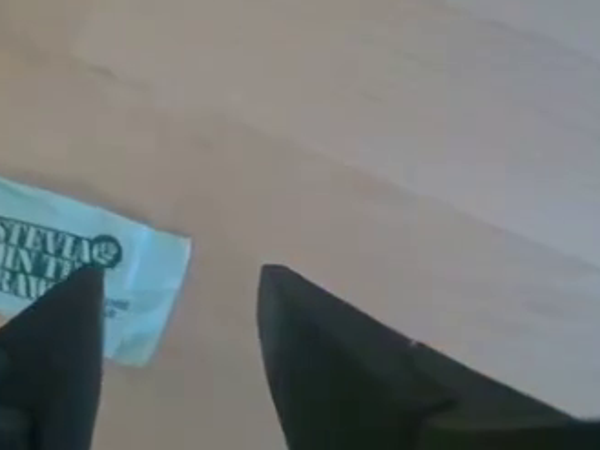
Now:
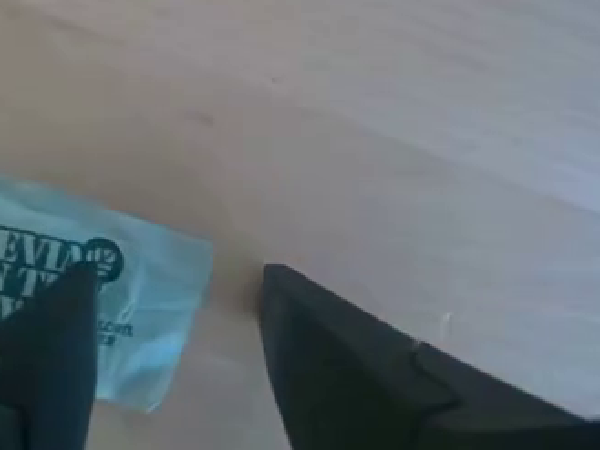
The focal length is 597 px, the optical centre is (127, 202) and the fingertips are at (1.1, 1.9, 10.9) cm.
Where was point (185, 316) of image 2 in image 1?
[169, 295]
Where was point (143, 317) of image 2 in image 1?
[137, 296]
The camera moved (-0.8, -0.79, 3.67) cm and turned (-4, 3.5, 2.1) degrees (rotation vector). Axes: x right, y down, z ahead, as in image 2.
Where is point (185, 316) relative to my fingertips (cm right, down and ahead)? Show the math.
Match in image 1: (169, 295)
Lens distortion: small
Corrected for the turn = (169, 295) rotated by (4, -3.5, -2.1) degrees = (135, 252)
Disparity in y = 252 − 316 = -64 px
Pixels from centre = 252 − 202 = 50 px
Depth = (focal length × move down − pixels from centre × move ahead) / disparity = (597 × (-0.79) − 50 × 3.67) / (-64) = (-471.63 − 183.5) / (-64) = -655.13 / (-64) = 10.2 cm
Right of the camera = (x − centre x) × depth / focal length = (185 − 127) × 10.2 / 597 = 1.0 cm
Down from the camera = (y − centre y) × depth / focal length = (316 − 202) × 10.2 / 597 = 1.9 cm
Offset = (right, down, depth) − fingertips = (1.0, 1.9, 10.2) − (1.1, 1.9, 10.9) = (-0.1, 0.0, -0.7) cm
If I closed now, would that point be between the fingertips? yes
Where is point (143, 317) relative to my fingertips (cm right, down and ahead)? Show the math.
Match in image 1: (137, 296)
Lens distortion: small
Corrected for the turn = (137, 296) rotated by (4, -3.5, -2.1) degrees = (103, 254)
Disparity in y = 254 − 317 = -63 px
Pixels from centre = 254 − 202 = 52 px
Depth = (focal length × move down − pixels from centre × move ahead) / disparity = (597 × (-0.79) − 52 × 3.67) / (-63) = (-471.63 − 190.84) / (-63) = -662.47 / (-63) = 10.5 cm
Right of the camera = (x − centre x) × depth / focal length = (143 − 127) × 10.5 / 597 = 0.3 cm
Down from the camera = (y − centre y) × depth / focal length = (317 − 202) × 10.5 / 597 = 2.0 cm
Offset = (right, down, depth) − fingertips = (0.3, 2.0, 10.5) − (1.1, 1.9, 10.9) = (-0.8, 0.1, -0.4) cm
If I closed now, would that point be between the fingertips? yes
